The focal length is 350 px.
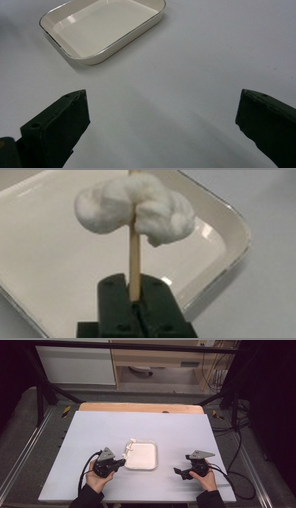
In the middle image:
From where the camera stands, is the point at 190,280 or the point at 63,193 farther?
the point at 63,193

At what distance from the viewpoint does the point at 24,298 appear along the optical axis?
0.18 meters

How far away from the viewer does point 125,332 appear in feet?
0.26

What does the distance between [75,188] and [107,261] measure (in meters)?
0.07

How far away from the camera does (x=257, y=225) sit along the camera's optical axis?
0.879 feet

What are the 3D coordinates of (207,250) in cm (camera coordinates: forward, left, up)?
(23.7, -3.8, 0.2)

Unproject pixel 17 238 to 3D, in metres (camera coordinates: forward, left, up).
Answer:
(0.207, 0.080, 0.010)

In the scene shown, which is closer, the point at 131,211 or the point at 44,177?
the point at 131,211

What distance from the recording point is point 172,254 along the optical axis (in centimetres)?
22.7

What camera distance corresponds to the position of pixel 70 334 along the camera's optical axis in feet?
0.58

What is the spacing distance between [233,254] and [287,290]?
0.04 m

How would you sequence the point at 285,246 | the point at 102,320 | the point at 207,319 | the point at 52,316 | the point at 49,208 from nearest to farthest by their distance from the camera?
the point at 102,320 → the point at 52,316 → the point at 207,319 → the point at 49,208 → the point at 285,246

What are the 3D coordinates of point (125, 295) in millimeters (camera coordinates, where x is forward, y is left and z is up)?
(97, 6, -11)

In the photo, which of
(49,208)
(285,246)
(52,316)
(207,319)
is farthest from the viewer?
(285,246)

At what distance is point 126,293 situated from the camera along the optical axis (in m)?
0.10

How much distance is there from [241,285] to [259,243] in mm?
43

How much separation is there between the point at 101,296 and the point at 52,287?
10.5 centimetres

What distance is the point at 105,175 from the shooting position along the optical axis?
26.2 centimetres

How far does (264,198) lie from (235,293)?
101 mm

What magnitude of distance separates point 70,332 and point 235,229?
128 mm

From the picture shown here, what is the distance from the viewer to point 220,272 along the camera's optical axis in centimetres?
20.4

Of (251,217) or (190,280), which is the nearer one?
(190,280)

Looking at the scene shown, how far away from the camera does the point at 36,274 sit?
19.4 cm
